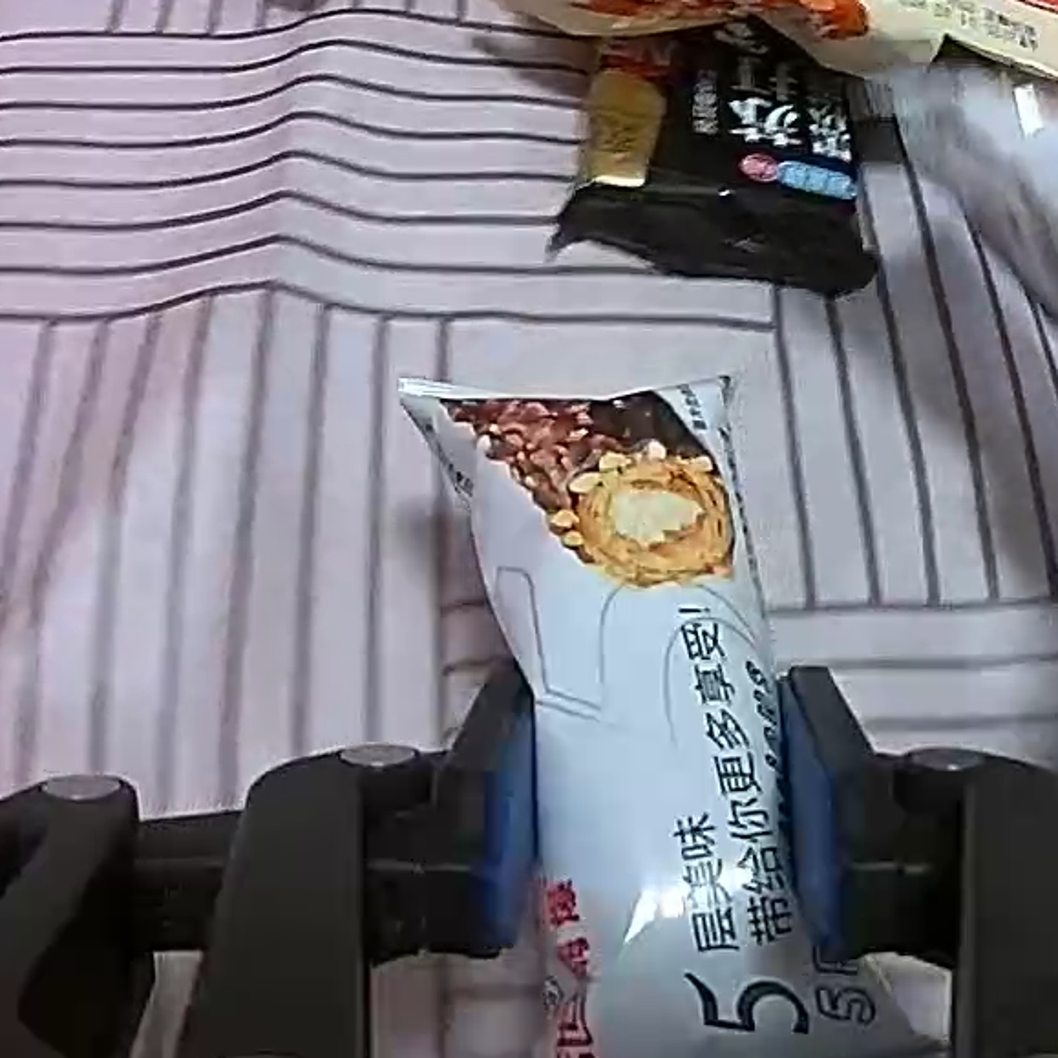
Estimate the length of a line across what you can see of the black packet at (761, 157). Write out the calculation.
True size: about 5.0 cm
Opposite edges: (589, 133), (860, 171)
Apparent size = sqrt((860 - 589)^2 + (171 - 133)^2) = 274 px
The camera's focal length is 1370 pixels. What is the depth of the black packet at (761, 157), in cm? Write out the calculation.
Depth = focal length * true size / apparent size = 1370 * 5.0 / 274 = 25.0 cm
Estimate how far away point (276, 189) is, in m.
0.235
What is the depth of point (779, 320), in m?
0.241
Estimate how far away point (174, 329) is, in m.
0.218
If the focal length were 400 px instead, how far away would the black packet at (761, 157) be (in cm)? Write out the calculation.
Depth = focal length * true size / apparent size = 400 * 5.0 / 274 = 7.3 cm
